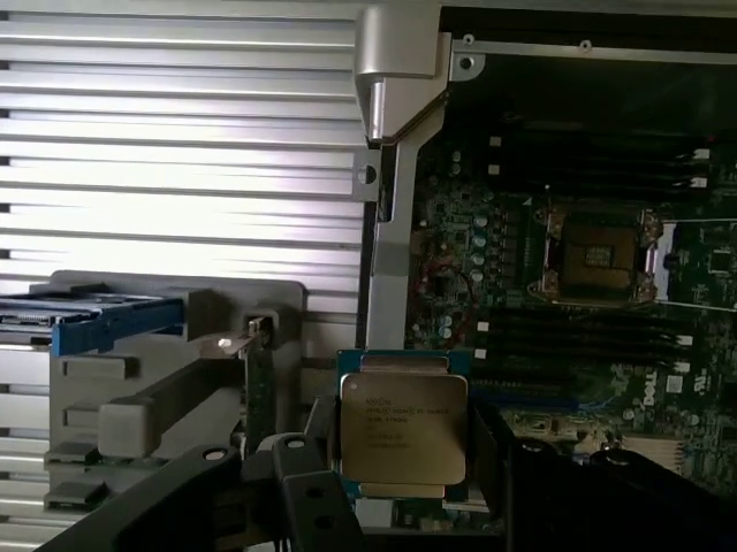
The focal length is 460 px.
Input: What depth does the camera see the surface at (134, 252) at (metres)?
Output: Approximately 0.384 m
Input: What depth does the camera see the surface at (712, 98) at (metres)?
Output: Approximately 0.249 m
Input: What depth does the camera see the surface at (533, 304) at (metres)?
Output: Approximately 0.352 m
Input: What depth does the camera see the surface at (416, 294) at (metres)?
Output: Approximately 0.354 m
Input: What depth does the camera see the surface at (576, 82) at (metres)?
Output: Approximately 0.236 m
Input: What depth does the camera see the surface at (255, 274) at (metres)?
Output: Approximately 0.380 m
